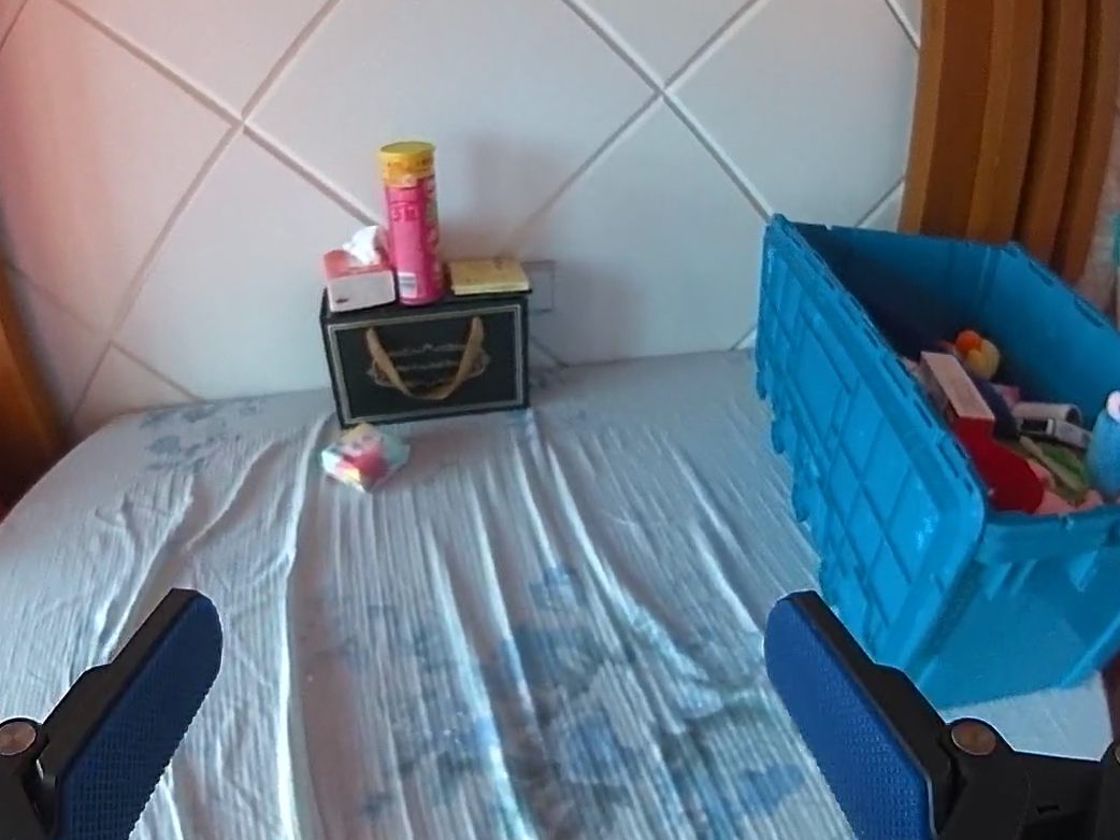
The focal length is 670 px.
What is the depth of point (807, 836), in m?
0.428
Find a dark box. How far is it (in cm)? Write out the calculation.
Pixel: (439, 358)
Edge pixels: (328, 359), (526, 360)
Size in pixels = √((526 - 328)² + (360 - 359)²) = 198 px
Actual size ≈ 27.7 cm
Depth = focal length × actual size / size in pixels = 670 × 27.7 / 198 = 93.7 cm
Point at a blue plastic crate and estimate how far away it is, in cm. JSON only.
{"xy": [981, 600], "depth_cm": 37.0}
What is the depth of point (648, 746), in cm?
52.7
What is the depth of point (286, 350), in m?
1.018
